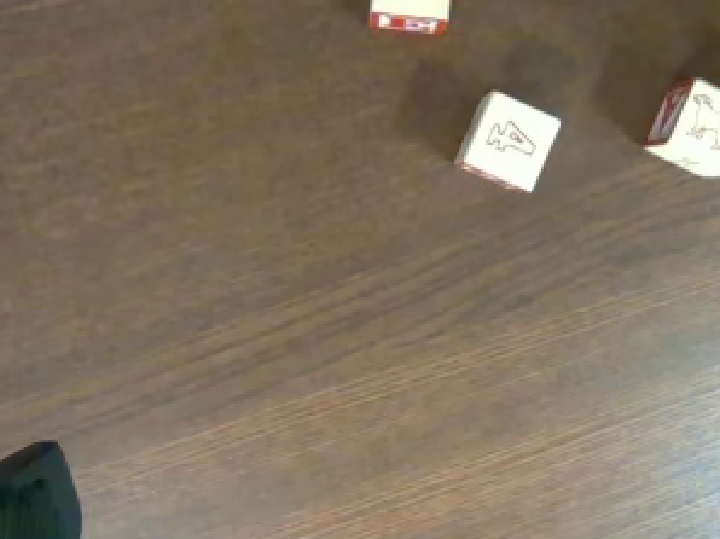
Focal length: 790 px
Input: Let me know the depth of the block @ <503, 153>. Tell me briefly.
Output: The distance from the camera to the block @ <503, 153> is 303 mm.
Input: gripper aperture needed for the block @ <503, 153>? Tell me briefly.
Output: For the block @ <503, 153>, the width is 32 mm.
